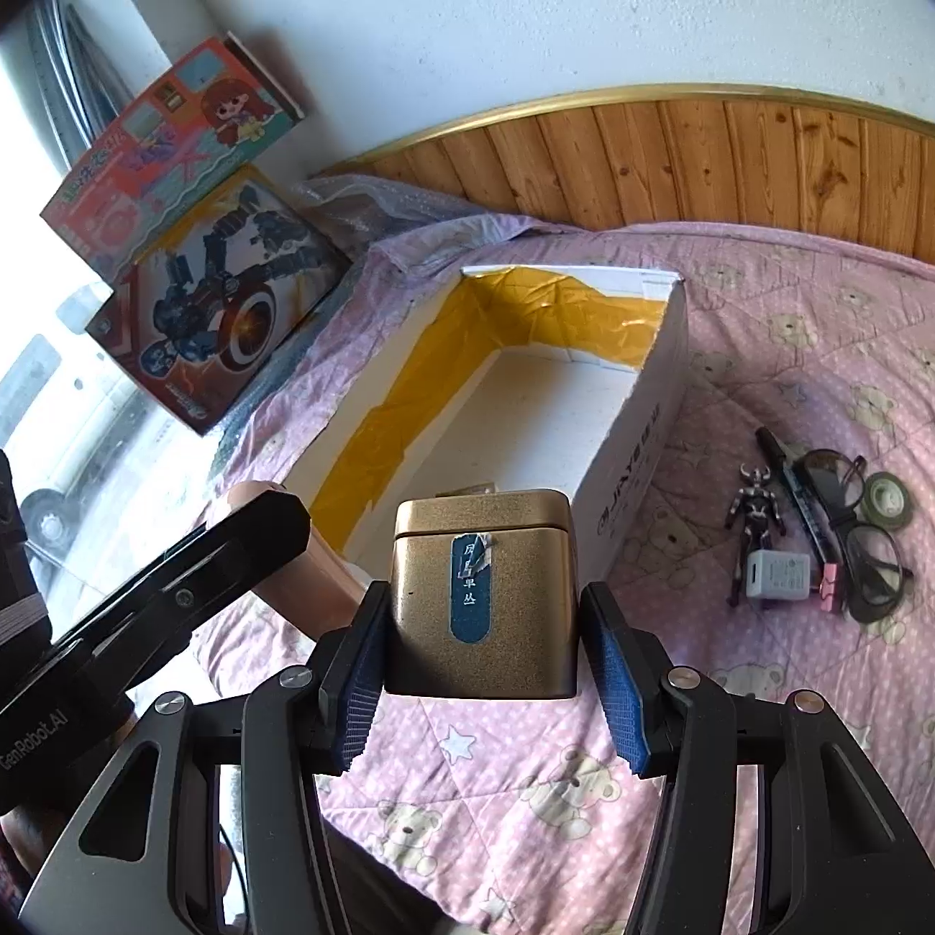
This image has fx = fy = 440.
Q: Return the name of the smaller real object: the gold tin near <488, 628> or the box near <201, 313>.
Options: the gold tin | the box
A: the gold tin
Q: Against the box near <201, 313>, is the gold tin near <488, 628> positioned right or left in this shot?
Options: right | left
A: right
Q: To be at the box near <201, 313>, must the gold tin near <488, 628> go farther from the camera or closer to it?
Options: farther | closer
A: farther
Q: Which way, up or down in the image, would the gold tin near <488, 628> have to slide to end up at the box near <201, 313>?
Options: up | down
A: up
